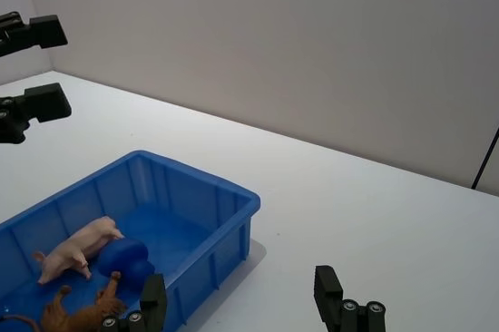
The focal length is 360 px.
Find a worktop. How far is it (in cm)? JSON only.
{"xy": [412, 242], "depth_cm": 39.0}
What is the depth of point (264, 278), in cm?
35.5
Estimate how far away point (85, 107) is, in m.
0.719
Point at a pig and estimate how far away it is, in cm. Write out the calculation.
Location: (79, 246)
Endpoints: (69, 238), (90, 276)
Apparent span = √((90 - 69)² + (276 - 238)²) = 43 px
Physical span ≈ 4.3 cm
Distance = focal length × physical span / apparent span = 360 × 4.3 / 43 = 36.0 cm
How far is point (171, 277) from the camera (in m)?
0.270
